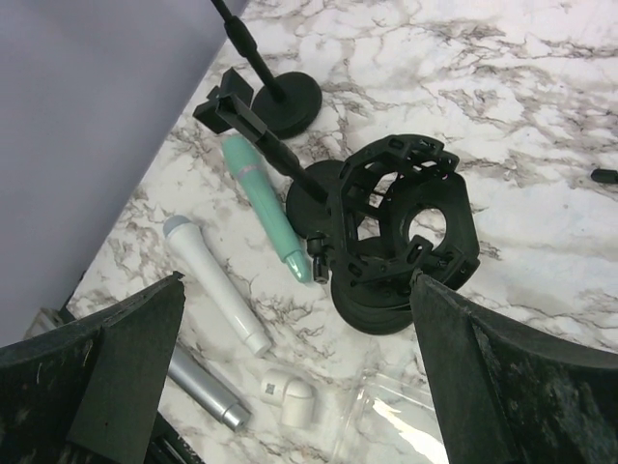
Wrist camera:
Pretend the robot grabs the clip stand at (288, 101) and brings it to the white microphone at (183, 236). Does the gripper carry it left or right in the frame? Left
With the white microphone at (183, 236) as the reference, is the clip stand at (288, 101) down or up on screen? Up
